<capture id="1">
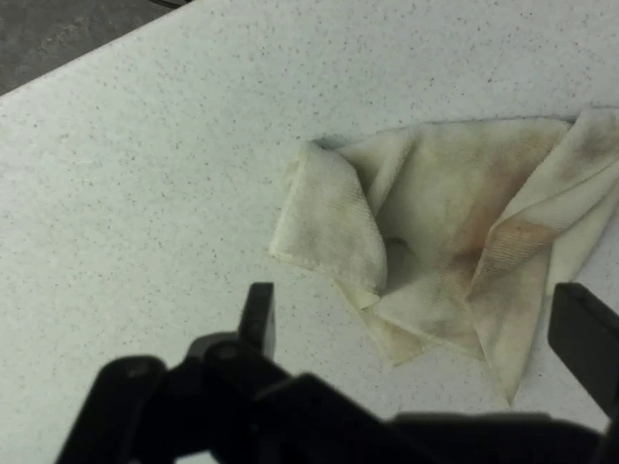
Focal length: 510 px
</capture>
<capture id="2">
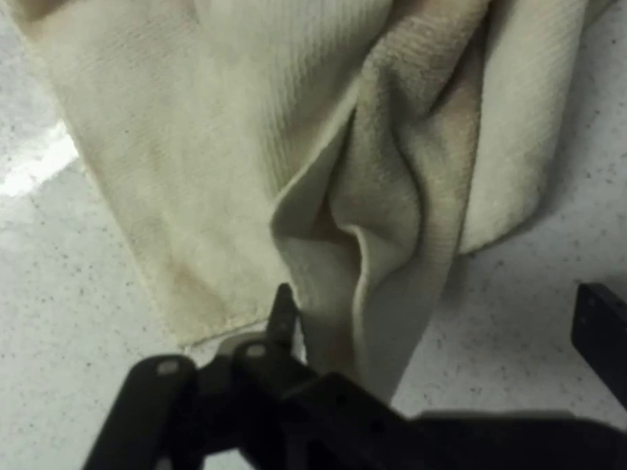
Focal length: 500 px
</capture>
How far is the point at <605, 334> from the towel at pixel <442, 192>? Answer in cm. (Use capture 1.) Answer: 21.6
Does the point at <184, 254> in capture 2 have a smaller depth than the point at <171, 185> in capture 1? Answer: Yes.
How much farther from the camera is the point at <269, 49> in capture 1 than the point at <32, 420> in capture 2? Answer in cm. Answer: 5.5
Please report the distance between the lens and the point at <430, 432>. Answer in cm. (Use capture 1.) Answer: 9.2
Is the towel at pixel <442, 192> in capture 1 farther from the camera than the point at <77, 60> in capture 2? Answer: Yes.
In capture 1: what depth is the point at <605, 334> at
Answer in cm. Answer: 12.9
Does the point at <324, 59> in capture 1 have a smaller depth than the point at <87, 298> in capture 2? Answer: No.
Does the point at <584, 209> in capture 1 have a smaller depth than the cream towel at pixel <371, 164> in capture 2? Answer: No.
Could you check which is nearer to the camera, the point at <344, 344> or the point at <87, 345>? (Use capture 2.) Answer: point at <344, 344>
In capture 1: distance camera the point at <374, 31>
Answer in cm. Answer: 30.7
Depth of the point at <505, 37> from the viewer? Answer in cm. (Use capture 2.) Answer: 13.2
